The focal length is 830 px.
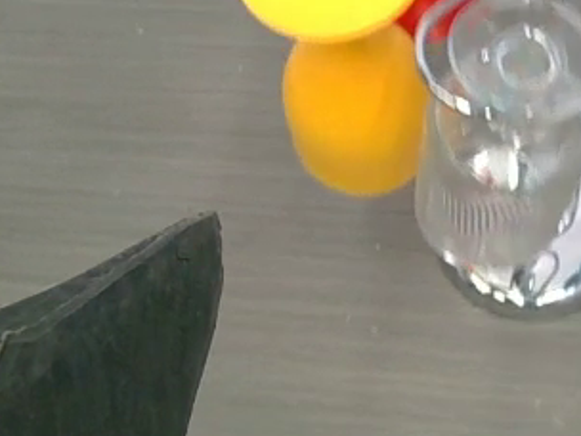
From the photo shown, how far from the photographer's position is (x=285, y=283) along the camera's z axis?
638mm

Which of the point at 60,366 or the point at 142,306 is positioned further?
the point at 142,306

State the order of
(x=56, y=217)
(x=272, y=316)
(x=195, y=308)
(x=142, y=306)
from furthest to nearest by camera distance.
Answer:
1. (x=56, y=217)
2. (x=272, y=316)
3. (x=195, y=308)
4. (x=142, y=306)

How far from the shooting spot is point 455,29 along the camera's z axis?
28.6cm

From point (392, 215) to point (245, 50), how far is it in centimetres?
21.6

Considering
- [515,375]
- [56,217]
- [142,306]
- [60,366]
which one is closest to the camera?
[60,366]

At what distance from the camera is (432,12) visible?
294 mm

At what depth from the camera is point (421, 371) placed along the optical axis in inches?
22.99

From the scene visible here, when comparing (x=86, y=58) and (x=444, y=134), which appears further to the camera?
(x=86, y=58)

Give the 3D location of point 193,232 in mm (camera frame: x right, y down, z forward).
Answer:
(-15, 2, 143)

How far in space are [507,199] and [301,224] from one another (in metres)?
0.356

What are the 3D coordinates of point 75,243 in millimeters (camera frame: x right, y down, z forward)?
(-163, 18, 693)

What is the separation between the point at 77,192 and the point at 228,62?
0.166m

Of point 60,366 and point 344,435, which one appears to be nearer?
point 60,366

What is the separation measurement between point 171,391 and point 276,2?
0.212 metres

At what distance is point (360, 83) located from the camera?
0.377 metres

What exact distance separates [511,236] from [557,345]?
272mm

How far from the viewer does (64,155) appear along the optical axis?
2.412ft

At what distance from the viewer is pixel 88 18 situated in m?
0.803

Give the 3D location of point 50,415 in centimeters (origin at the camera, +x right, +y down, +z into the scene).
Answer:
(-2.5, 2.1, 9.8)

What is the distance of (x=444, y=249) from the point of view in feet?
1.156

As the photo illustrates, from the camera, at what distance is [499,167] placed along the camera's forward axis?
0.297 meters

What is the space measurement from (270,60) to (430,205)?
42.9 cm
